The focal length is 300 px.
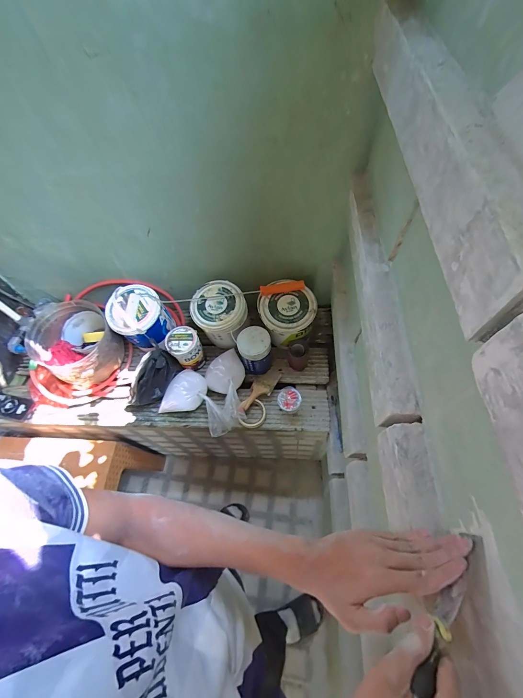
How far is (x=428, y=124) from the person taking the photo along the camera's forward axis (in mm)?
324

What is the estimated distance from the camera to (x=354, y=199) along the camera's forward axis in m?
0.675

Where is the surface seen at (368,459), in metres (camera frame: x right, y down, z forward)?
(0.241, 0.248, 0.677)

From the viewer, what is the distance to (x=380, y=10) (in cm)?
46.1

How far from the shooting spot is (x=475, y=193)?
243 mm

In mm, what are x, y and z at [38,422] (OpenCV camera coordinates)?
(-762, 251, 1028)

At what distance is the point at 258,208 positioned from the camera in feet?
2.962

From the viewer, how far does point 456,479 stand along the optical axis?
0.348 metres

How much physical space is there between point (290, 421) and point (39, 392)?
0.890 meters

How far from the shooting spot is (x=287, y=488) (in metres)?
1.417

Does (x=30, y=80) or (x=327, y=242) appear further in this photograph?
(x=327, y=242)

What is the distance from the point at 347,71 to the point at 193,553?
804mm

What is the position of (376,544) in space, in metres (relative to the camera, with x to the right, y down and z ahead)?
(0.131, 0.224, 0.344)

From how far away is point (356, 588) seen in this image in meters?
0.320

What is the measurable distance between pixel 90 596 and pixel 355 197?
776 millimetres

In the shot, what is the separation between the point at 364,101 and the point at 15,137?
2.536ft

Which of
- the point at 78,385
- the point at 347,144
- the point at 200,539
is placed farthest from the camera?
the point at 78,385

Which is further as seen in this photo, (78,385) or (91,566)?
(78,385)

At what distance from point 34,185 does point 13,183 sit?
0.188 ft

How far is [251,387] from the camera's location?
105.5cm

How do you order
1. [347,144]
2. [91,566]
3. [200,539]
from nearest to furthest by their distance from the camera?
1. [91,566]
2. [200,539]
3. [347,144]

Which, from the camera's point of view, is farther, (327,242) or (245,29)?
(327,242)

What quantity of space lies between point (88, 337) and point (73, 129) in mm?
574
